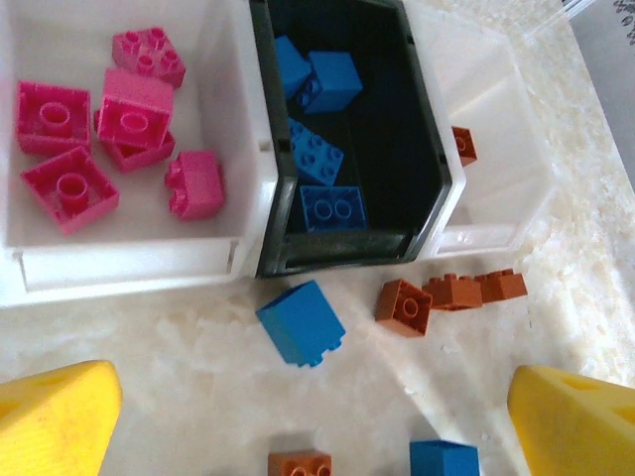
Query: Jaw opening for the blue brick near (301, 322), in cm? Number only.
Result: 4.1
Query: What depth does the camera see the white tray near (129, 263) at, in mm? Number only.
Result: 181
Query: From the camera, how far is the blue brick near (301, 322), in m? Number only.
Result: 0.224
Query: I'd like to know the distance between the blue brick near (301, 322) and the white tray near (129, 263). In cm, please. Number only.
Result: 9.7
